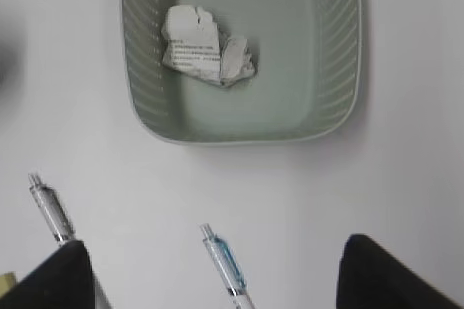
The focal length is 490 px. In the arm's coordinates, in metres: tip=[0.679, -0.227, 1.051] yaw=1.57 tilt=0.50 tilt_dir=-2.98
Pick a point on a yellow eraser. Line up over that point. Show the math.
Yellow eraser: pixel (1, 283)
Spot straight below the gripper: (240, 226)
Error right in the picture ≈ -0.189 m
Error up in the picture ≈ -0.043 m
Picture right, in the arm's axes = (cos(yaw), sin(yaw)) = (cos(1.57), sin(1.57)) = (0.001, 1.000)
Picture up, in the arm's axes = (-sin(yaw), cos(yaw)) = (-1.000, 0.001)
Move = error right × picture right + error up × picture up = -0.189 × (0.001, 1.000) + (-0.043) × (-1.000, 0.001) = (0.043, -0.189) m
New position = tip + move = (0.679, -0.227) + (0.043, -0.189) = (0.722, -0.416) m
Distance to move = √(0.043² + (-0.189)²) = 0.194 m
Already lined up (within 0.02 m)? 0.194 ≥ 0.02, so no
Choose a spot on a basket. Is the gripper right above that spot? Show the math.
Basket: pixel (292, 1)
Spot straight below the gripper: (240, 226)
Error right in the picture ≈ 0.044 m
Error up in the picture ≈ 0.180 m
Picture right, in the arm's axes = (cos(yaw), sin(yaw)) = (cos(1.57), sin(1.57)) = (0.001, 1.000)
Picture up, in the arm's axes = (-sin(yaw), cos(yaw)) = (-1.000, 0.001)
Move = error right × picture right + error up × picture up = 0.044 × (0.001, 1.000) + 0.180 × (-1.000, 0.001) = (-0.180, 0.044) m
New position = tip + move = (0.679, -0.227) + (-0.180, 0.044) = (0.499, -0.183) m
Distance to move = √((-0.180)² + 0.044²) = 0.185 m
Lined up (within 0.02 m)? 0.185 ≥ 0.02, so no
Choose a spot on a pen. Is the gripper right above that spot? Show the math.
Pen: pixel (218, 250)
Spot straight below the gripper: (240, 226)
Error right in the picture ≈ -0.018 m
Error up in the picture ≈ -0.019 m
Picture right, in the arm's axes = (cos(yaw), sin(yaw)) = (cos(1.57), sin(1.57)) = (0.001, 1.000)
Picture up, in the arm's axes = (-sin(yaw), cos(yaw)) = (-1.000, 0.001)
Move = error right × picture right + error up × picture up = -0.018 × (0.001, 1.000) + (-0.019) × (-1.000, 0.001) = (0.019, -0.018) m
New position = tip + move = (0.679, -0.227) + (0.019, -0.018) = (0.698, -0.245) m
Distance to move = √(0.019² + (-0.018)²) = 0.026 m
Lined up (within 0.02 m)? 0.026 ≥ 0.02, so no
